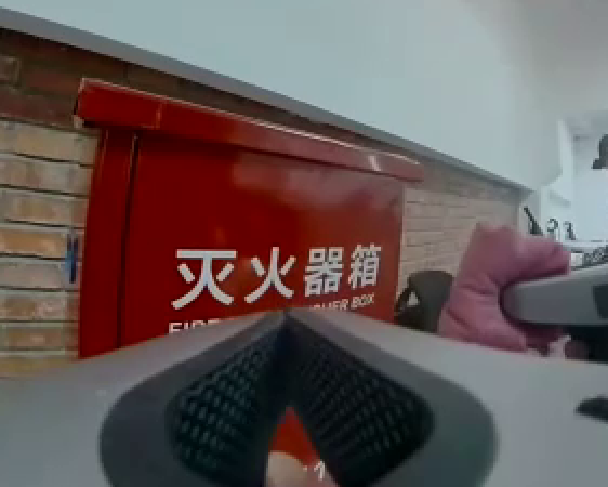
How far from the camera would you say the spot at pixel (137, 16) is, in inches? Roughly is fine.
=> 15
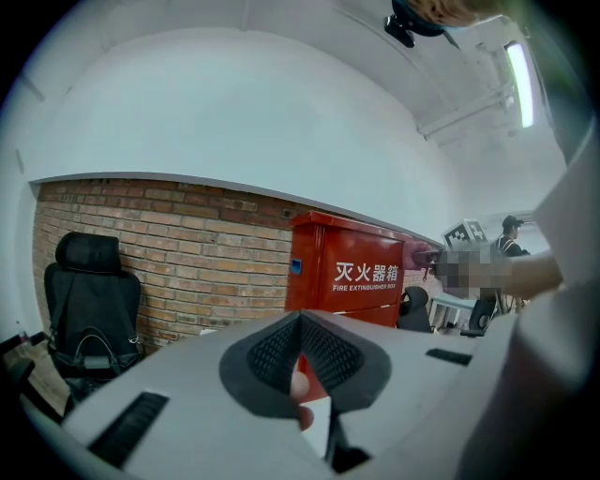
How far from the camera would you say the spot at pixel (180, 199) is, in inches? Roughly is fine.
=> 22
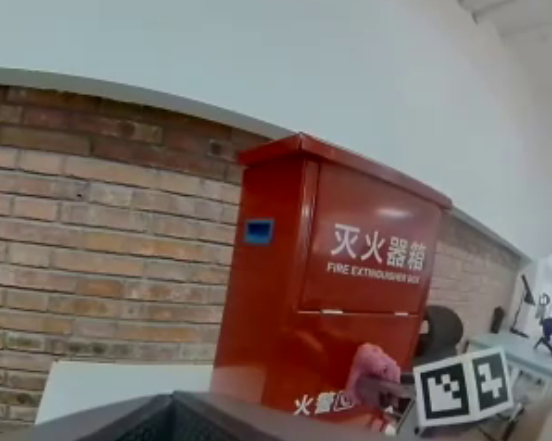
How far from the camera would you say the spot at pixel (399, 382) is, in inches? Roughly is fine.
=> 15
